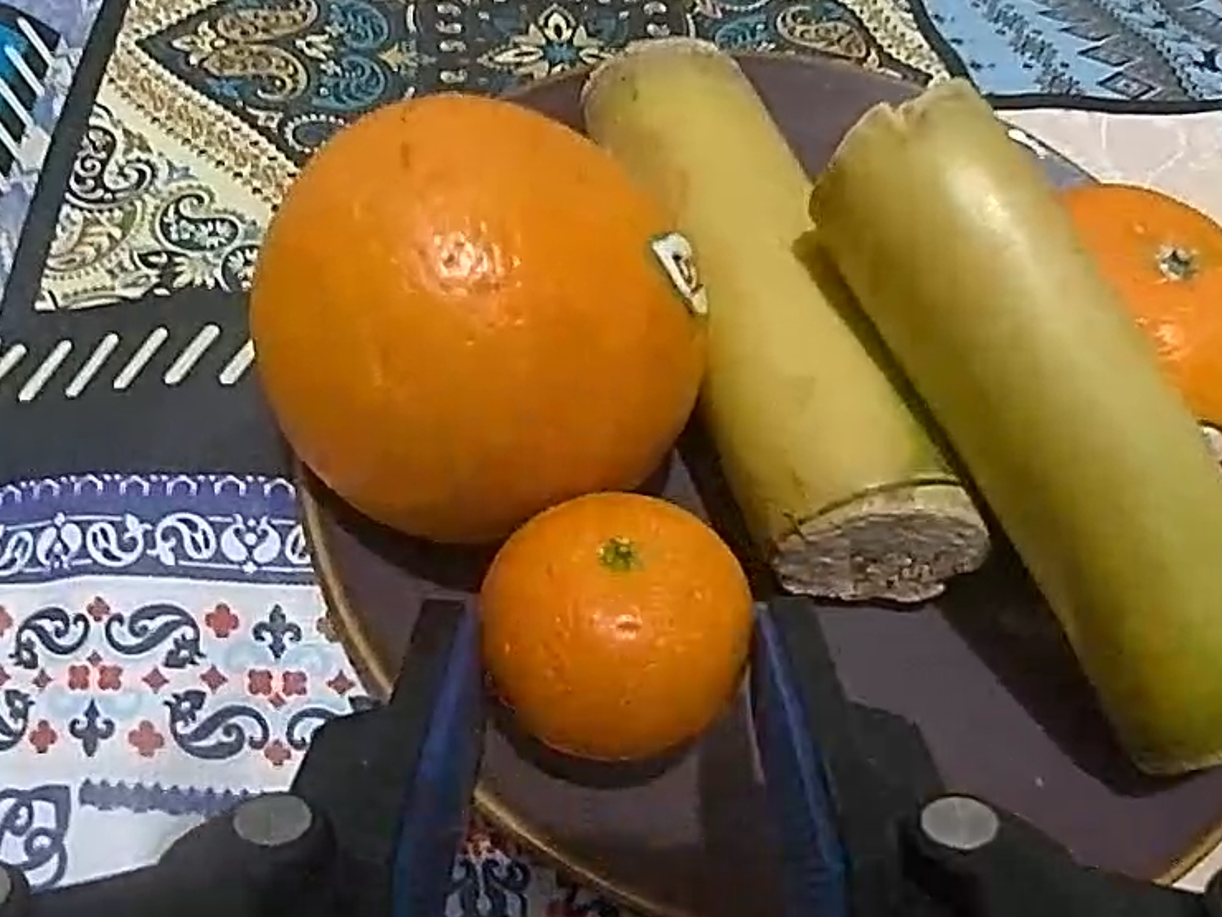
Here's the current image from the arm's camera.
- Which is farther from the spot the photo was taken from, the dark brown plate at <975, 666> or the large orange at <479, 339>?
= dark brown plate
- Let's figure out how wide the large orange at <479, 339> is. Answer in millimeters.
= 59
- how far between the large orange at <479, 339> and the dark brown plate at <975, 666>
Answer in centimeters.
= 10.1
